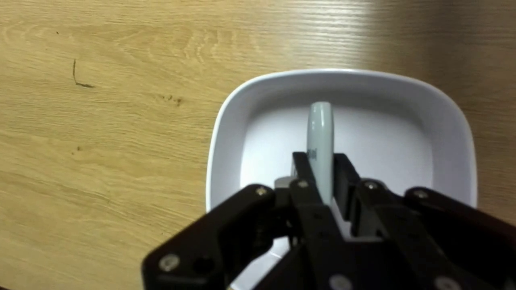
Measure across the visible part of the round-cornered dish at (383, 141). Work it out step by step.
Physical span ≈ 16.6 cm
Edges: (211, 140), (472, 136)
Span in pixels = √((472 − 211)² + (140 − 136)²) = 261 px
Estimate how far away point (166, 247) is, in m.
0.09
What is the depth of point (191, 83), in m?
0.29
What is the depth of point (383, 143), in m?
0.24
